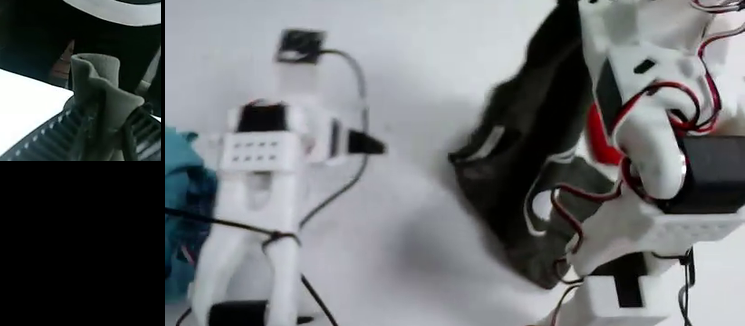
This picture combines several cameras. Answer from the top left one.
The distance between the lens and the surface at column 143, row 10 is 26 inches.
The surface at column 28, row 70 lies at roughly 37 inches from the camera.
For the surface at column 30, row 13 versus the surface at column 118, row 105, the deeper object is the surface at column 30, row 13.
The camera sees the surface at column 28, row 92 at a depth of 22 inches.
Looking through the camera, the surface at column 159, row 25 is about 28 inches away.
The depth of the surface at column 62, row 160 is 4 inches.
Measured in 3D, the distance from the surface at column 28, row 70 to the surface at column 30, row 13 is 8 inches.
